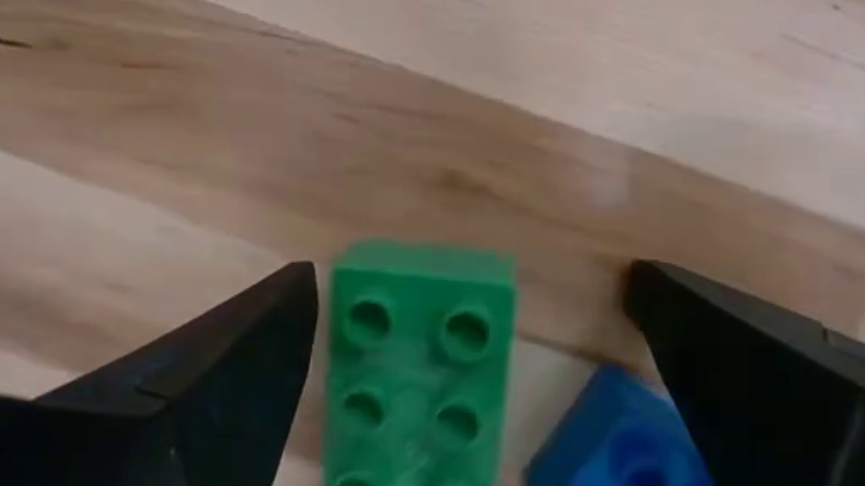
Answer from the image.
What's the z-distance of the green block near x=420, y=369 from the camera? No need to be exact. Spell it out. Answer: Ten centimetres.
How far am I from the blue block near x=620, y=449, measured at the fingertips? No need to be exact. Spell it out. Answer: Four centimetres.
Horizontally speaking, is the green block near x=420, y=369 right of the tool tip? Answer: No.
